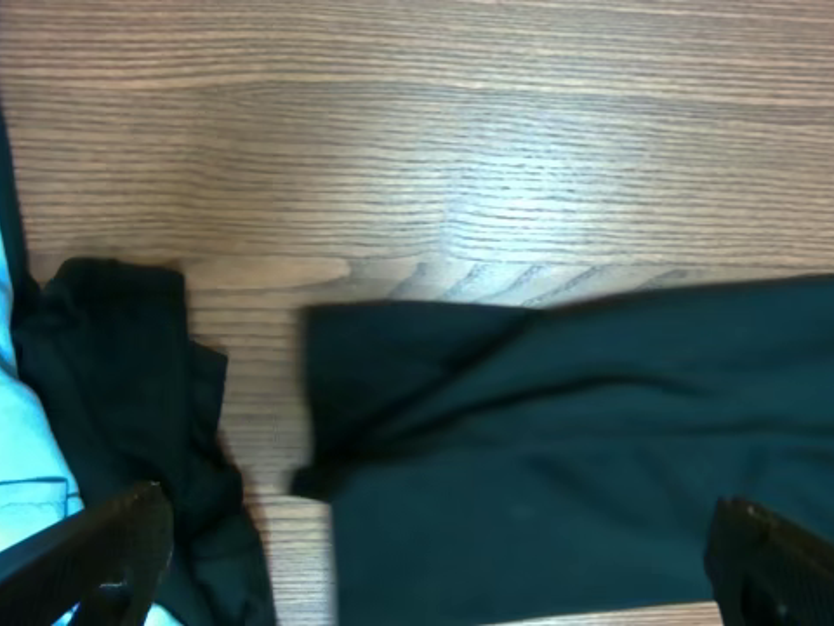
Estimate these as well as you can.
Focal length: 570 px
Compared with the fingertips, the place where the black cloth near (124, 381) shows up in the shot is higher.
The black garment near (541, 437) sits 23.5 cm from the gripper's fingertips.
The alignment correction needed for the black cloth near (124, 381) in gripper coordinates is 15.0 cm to the left and 7.3 cm down.
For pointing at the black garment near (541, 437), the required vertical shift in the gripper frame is down.
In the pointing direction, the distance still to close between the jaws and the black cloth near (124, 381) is 15.3 cm.
